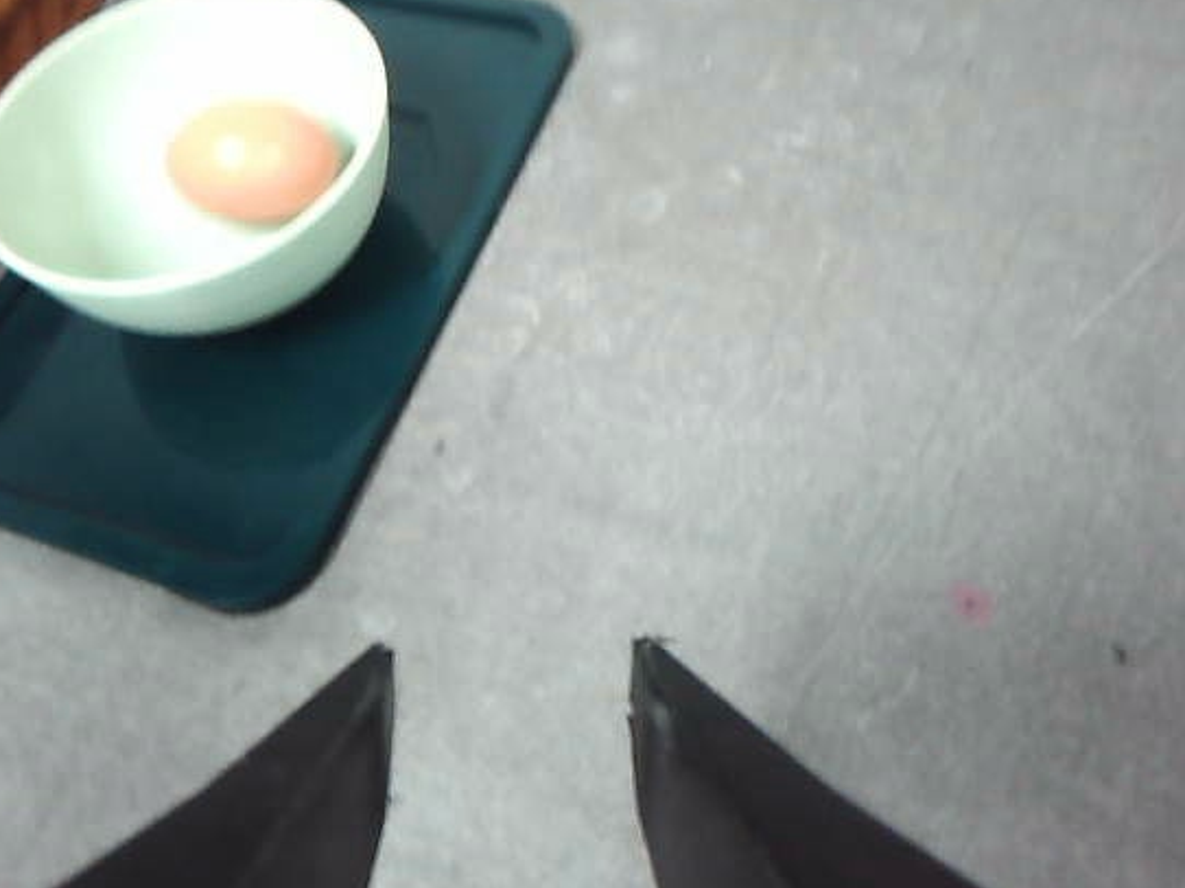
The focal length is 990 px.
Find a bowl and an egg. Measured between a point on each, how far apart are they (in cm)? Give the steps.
Bowl: at (79, 211), depth ≈ 33.7 cm
Egg: at (250, 160), depth ≈ 32.6 cm
Offset in the image plane ≈ 6.2 cm
Depth offset = 33.7 - 32.6 = 1.1 cm
Total distance = √(offset in the image plane² + depth offset²) = √(6.2² + 1.1²) = 6.3 cm
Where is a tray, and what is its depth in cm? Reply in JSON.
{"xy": [195, 462], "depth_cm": 31.7}
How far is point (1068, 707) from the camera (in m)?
0.253
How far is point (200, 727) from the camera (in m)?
0.280
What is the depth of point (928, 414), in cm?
29.7
